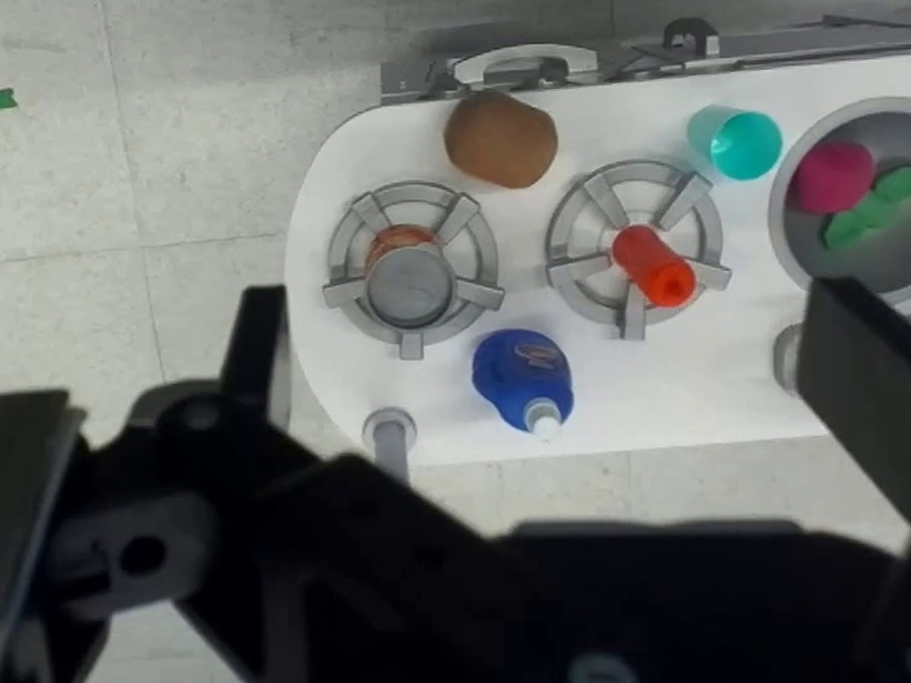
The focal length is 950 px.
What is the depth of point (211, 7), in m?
1.141
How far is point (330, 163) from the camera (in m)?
0.720
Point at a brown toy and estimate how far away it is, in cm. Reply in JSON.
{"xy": [498, 133], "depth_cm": 64.5}
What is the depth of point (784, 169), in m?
0.720
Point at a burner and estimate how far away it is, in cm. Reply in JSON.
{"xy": [577, 262], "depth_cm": 72.8}
